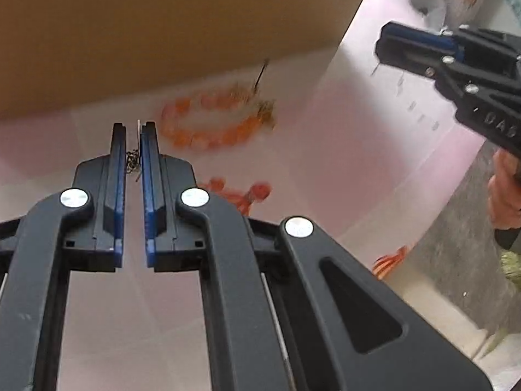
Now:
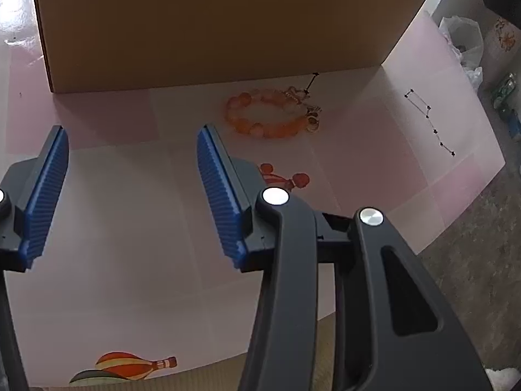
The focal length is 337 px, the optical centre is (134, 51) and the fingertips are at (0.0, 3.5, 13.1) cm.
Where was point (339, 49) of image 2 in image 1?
[288, 30]
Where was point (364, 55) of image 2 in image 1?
[319, 33]
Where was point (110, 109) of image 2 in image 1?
[26, 138]
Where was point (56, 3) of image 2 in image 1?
out of view
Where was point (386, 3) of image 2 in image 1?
out of view
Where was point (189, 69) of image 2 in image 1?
[108, 81]
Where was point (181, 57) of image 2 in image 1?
[94, 70]
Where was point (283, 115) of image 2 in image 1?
[231, 117]
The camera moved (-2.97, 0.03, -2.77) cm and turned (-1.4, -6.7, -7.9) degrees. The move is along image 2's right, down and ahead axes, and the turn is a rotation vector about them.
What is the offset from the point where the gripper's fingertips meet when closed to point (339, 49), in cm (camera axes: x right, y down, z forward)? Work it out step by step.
Same point in image 1: (288, 30)
Lens distortion: too large to triangulate
Depth ≈ 22.7 cm
Right of the camera ≈ 15.9 cm
Down from the camera ≈ -0.2 cm
Offset = (right, down, depth) - fingertips = (15.9, -0.2, 22.7) - (0.0, 3.5, 13.1) = (15.9, -3.7, 9.6) cm
Between the fingers? no
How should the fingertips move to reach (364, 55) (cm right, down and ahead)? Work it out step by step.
Same point in image 1: (319, 33)
Lens distortion: too large to triangulate
Depth ≈ 24.1 cm
Right of the camera ≈ 19.8 cm
Down from the camera ≈ 0.3 cm
Offset = (right, down, depth) - fingertips = (19.8, 0.3, 24.1) - (0.0, 3.5, 13.1) = (19.8, -3.2, 11.0) cm
Between the fingers? no
